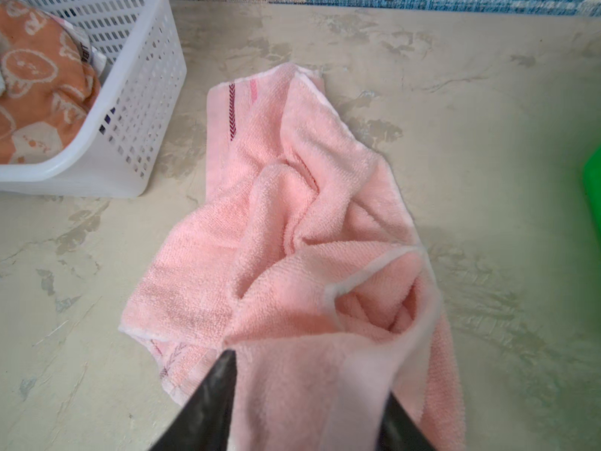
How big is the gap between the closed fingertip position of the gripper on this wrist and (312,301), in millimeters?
55

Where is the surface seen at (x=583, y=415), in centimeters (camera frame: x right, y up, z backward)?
(18.1, -11.4, -17.1)

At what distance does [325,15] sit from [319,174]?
272 mm

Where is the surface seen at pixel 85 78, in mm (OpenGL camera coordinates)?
(-280, 179, -317)

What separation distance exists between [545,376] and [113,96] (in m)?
0.37

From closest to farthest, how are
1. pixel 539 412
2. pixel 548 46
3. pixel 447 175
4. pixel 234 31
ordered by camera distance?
pixel 539 412
pixel 447 175
pixel 548 46
pixel 234 31

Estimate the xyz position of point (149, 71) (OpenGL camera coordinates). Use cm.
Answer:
(-15.5, 14.7, -25.2)

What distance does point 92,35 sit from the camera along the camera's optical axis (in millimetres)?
330

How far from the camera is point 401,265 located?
6.99 inches

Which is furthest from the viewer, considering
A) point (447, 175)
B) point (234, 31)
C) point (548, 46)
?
point (234, 31)

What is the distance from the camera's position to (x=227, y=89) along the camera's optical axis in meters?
0.32

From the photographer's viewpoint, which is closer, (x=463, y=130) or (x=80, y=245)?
(x=463, y=130)

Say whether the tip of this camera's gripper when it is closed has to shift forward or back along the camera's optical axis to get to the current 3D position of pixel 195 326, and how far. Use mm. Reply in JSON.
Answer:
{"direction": "forward", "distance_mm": 103}

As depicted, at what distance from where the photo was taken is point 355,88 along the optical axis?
0.29 metres

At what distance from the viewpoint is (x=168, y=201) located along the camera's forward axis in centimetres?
28.0

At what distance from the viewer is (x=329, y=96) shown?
0.30m

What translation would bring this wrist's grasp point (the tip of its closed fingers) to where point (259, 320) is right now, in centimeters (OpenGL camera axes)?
(-2.0, -0.3, -5.6)

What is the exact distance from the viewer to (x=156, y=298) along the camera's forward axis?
0.21 meters

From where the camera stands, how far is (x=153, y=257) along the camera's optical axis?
258 mm

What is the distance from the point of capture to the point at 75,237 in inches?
11.05

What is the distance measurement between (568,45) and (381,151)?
0.732 feet

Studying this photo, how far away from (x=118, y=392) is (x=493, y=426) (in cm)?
28.9

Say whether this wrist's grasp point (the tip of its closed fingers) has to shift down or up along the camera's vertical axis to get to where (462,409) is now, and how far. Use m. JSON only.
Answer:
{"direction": "down", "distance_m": 0.061}

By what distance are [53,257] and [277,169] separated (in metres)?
0.28

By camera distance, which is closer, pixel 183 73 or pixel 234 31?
pixel 183 73

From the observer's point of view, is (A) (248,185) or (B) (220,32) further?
(B) (220,32)

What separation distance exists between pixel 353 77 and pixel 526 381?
0.31 m
